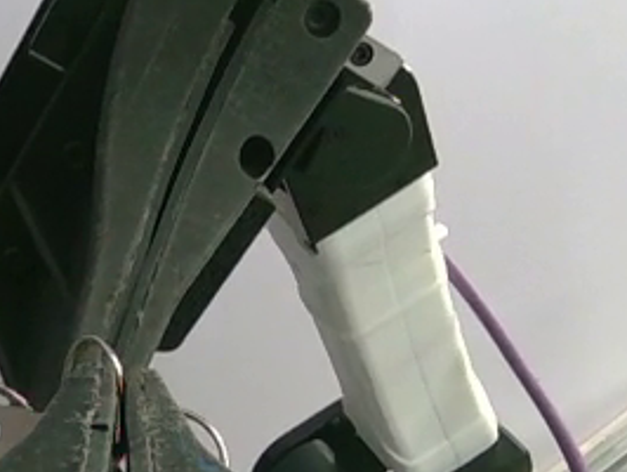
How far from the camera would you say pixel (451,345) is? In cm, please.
43.3 cm
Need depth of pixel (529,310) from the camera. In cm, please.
87.8 cm
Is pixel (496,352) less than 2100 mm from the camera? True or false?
true
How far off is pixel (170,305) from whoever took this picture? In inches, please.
7.0 in
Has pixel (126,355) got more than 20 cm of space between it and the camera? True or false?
false
